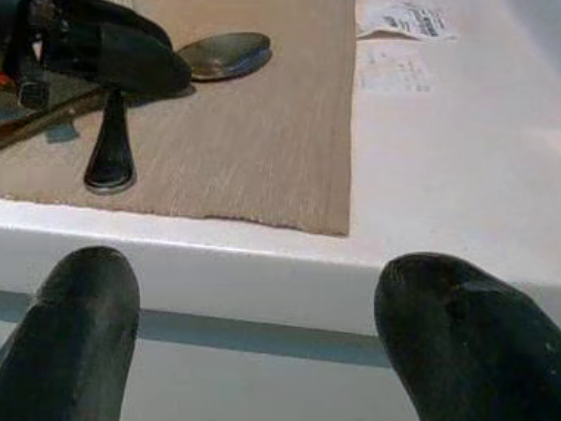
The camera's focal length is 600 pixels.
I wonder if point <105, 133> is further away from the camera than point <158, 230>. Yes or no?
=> yes
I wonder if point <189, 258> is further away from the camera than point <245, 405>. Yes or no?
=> no
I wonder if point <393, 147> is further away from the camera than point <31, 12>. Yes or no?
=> yes
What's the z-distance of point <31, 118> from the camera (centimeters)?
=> The camera depth at point <31, 118> is 27.5cm.
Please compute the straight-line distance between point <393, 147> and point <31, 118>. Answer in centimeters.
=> distance from point <393, 147> to point <31, 118> is roughly 17.0cm
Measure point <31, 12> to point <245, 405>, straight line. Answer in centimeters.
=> The 3D distance between point <31, 12> and point <245, 405> comes to 19.7cm.
